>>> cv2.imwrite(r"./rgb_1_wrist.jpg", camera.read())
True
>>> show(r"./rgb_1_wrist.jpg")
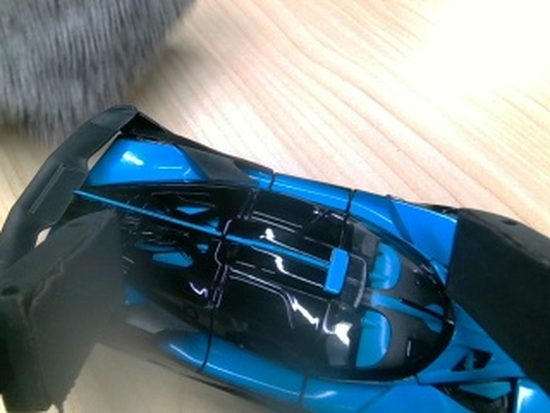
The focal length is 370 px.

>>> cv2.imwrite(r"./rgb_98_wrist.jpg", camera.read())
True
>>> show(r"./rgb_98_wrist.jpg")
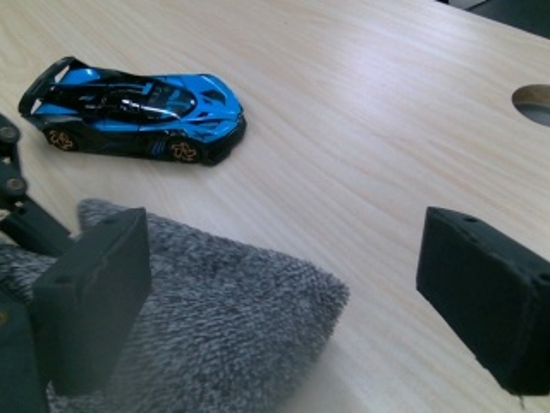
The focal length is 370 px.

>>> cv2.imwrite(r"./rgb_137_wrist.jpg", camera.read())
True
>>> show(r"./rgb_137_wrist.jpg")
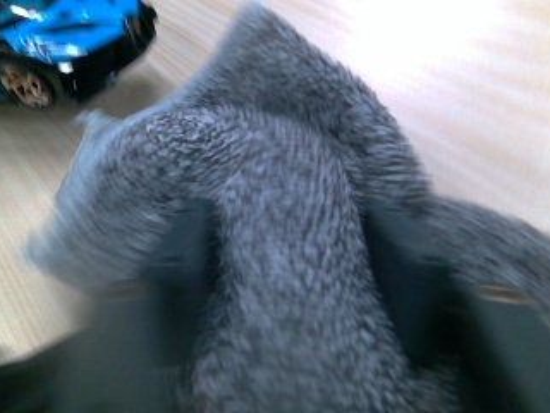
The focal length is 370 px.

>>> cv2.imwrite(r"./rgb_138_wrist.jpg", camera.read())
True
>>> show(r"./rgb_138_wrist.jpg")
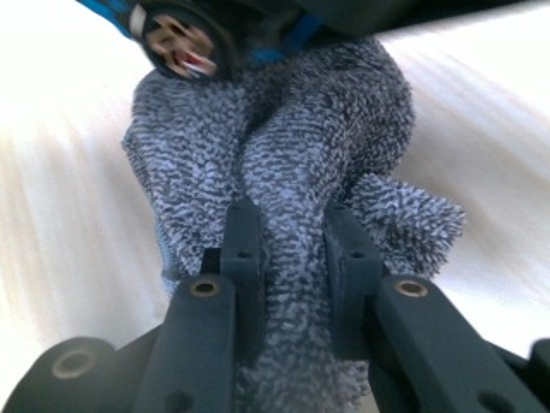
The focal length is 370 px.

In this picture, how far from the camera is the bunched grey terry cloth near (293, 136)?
Approx. 3.8 inches.
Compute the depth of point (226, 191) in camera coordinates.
Approx. 3.7 inches.
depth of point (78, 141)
Approx. 7.9 inches.
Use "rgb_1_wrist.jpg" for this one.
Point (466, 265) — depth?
Approx. 3.1 inches.
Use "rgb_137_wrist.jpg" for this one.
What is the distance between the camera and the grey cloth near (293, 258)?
Approx. 3.6 inches.
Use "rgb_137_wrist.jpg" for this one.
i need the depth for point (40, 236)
Approx. 5.4 inches.
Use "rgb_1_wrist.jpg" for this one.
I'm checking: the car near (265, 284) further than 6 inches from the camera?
No.
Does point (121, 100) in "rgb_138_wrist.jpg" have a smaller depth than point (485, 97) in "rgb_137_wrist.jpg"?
No.
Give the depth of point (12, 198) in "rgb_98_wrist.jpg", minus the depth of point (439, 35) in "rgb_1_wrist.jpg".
-1.6 inches.
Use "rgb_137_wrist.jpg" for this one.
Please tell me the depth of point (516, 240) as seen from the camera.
Approx. 3.8 inches.
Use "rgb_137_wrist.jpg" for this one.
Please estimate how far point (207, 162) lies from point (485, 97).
Approx. 4.7 inches.
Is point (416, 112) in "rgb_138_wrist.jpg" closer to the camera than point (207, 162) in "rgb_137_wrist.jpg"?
No.
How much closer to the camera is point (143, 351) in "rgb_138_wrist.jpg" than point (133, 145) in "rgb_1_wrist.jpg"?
2.1 inches.
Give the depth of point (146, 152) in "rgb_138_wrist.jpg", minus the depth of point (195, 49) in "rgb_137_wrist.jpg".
-3.8 inches.
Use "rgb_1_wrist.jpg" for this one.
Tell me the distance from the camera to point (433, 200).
Approx. 5.5 inches.
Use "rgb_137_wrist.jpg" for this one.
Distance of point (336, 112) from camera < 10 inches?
Yes.
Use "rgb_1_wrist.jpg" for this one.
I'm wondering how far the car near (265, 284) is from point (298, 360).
Approx. 0.7 inches.
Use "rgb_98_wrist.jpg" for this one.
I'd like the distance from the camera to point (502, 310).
Approx. 2.8 inches.
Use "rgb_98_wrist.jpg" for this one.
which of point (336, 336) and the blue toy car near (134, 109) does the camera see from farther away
The blue toy car near (134, 109).
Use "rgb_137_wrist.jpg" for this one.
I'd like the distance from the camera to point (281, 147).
Approx. 4.4 inches.
